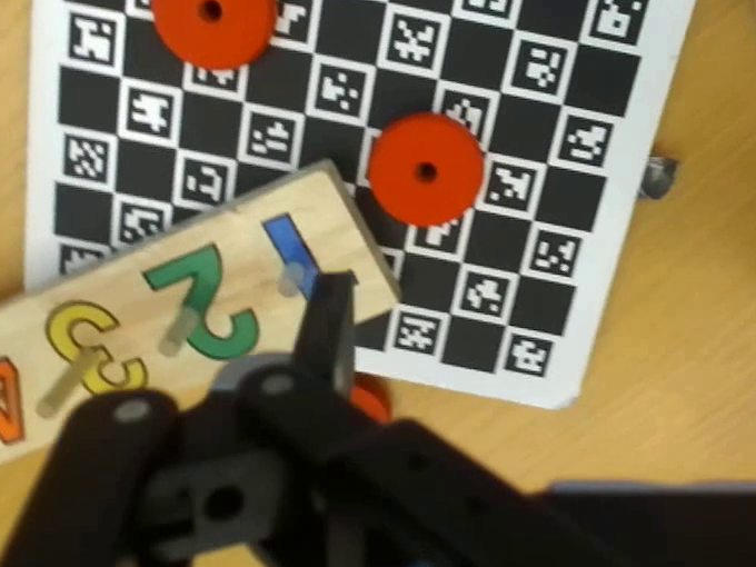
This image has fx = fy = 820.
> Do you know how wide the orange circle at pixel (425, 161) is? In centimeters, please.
3.6 cm
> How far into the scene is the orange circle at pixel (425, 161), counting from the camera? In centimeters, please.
25.5 cm
